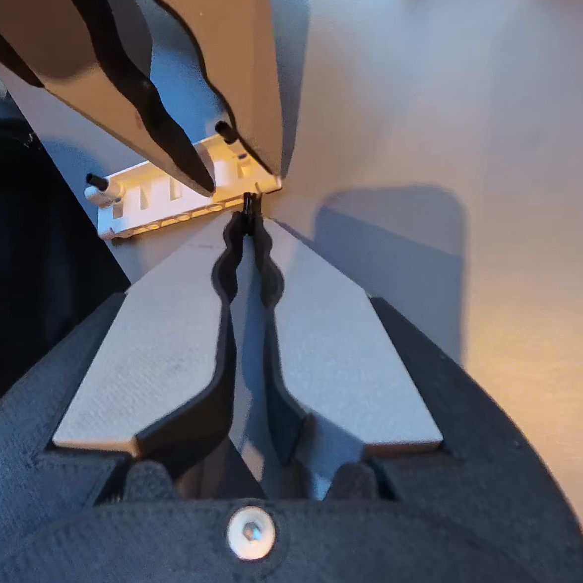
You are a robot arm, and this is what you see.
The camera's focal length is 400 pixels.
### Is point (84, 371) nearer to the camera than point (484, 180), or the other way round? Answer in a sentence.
Pretty sure it's point (84, 371).

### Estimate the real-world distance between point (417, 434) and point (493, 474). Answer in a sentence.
My estimate is 1.1 centimeters.

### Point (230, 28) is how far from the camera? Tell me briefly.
Approximately 9.7 centimeters.

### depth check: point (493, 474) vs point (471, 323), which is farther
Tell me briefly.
Point (471, 323), by depth.

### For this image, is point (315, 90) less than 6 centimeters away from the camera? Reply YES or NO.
NO.

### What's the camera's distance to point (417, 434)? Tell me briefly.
About 7.1 centimeters from the camera.

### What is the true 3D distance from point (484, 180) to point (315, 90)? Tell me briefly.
Around 6.9 centimeters.

